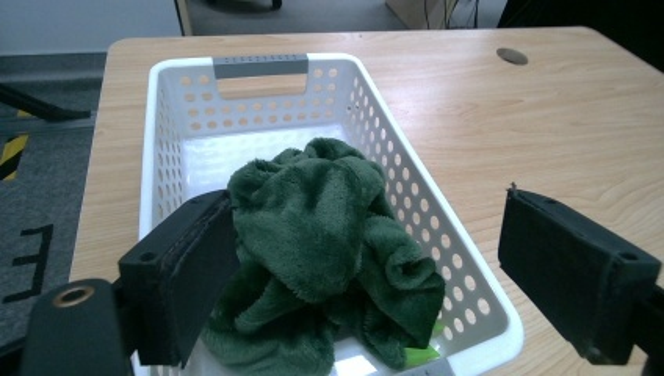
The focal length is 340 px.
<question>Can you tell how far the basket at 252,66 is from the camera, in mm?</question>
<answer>283 mm.</answer>
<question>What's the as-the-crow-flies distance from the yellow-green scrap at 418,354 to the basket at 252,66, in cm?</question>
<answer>24.7 cm.</answer>
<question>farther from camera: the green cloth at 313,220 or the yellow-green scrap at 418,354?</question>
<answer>The yellow-green scrap.</answer>
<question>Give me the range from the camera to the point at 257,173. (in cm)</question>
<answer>19.4 cm.</answer>
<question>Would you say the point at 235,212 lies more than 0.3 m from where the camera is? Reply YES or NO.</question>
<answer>NO.</answer>
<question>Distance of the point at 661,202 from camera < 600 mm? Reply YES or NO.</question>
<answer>YES.</answer>
